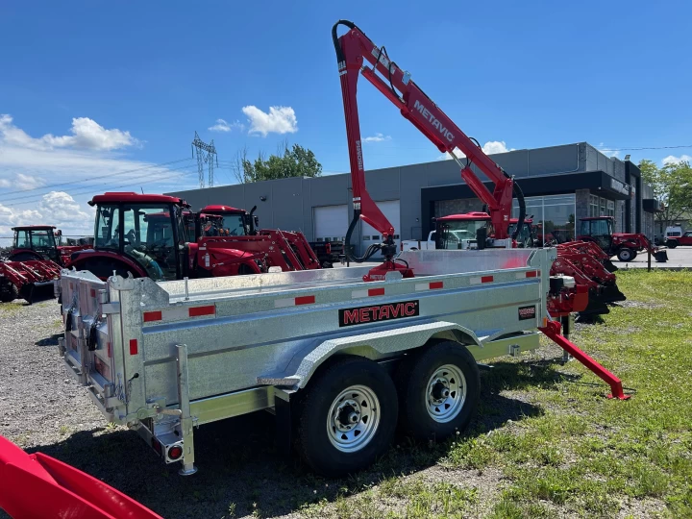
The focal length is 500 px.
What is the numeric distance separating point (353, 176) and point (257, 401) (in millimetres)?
5057

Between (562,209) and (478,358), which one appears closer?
(478,358)

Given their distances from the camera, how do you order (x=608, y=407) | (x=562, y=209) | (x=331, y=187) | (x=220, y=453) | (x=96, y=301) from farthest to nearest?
(x=331, y=187)
(x=562, y=209)
(x=608, y=407)
(x=220, y=453)
(x=96, y=301)

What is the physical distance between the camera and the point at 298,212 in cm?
3741

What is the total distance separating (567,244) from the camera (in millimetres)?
11195

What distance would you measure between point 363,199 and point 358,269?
157cm

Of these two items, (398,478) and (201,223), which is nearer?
(398,478)

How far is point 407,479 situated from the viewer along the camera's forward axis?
3.61m

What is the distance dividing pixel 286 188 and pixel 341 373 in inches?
1381

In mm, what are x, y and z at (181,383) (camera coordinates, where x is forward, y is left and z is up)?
(3018, 993, -744)

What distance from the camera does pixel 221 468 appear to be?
3.85m

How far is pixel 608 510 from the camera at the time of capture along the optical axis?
3.19 metres

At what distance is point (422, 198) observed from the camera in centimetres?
3066

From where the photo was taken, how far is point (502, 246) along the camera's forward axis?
28.7 ft

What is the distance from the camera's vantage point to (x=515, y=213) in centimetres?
2531

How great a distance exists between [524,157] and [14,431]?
27031 millimetres

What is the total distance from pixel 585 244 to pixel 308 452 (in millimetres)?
10142

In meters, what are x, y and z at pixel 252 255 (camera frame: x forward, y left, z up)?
(11.32, 2.12, 0.10)

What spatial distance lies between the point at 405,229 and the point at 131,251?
24.2 m

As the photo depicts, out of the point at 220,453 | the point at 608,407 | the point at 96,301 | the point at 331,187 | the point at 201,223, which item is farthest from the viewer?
the point at 331,187

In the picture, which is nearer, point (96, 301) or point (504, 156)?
point (96, 301)

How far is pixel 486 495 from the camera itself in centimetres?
338

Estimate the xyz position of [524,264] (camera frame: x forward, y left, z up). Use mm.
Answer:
(5547, -1974, -59)
